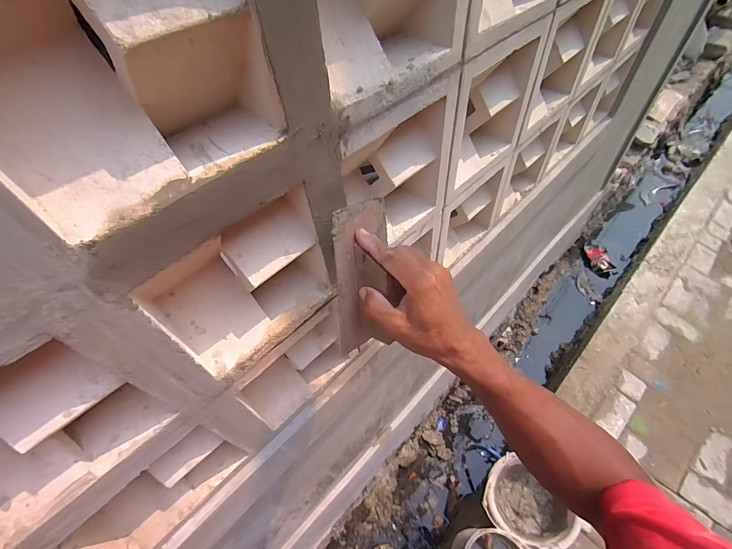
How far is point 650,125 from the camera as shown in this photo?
1862 mm

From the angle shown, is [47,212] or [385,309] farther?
[385,309]

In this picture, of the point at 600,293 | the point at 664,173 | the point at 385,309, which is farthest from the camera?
the point at 664,173

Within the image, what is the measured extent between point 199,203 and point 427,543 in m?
1.537

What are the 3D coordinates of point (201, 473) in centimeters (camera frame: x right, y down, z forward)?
(-22.9, 27.7, 48.3)

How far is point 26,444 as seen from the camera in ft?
0.828

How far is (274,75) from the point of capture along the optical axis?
23.4 centimetres

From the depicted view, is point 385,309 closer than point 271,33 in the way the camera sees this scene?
No

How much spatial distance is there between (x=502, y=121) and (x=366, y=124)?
31.0 centimetres

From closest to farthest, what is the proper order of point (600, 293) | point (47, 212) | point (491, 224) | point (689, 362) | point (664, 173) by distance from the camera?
point (47, 212) → point (491, 224) → point (689, 362) → point (600, 293) → point (664, 173)

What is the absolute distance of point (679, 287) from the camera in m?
1.478

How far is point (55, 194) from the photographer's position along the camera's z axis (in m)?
0.198

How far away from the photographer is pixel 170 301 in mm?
342

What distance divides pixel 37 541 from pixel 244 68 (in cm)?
43.0

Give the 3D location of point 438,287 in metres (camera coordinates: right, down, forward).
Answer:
(0.065, 0.012, 0.313)

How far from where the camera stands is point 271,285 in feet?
1.393

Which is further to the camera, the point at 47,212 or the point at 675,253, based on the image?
the point at 675,253

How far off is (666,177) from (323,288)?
106.22 inches

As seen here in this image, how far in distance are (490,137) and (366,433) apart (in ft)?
2.440

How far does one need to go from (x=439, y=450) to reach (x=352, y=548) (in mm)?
494

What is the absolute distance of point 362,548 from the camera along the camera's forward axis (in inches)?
51.62

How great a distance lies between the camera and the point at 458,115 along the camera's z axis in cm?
41.8

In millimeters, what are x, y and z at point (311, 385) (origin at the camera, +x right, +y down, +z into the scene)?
(-88, 176, 551)
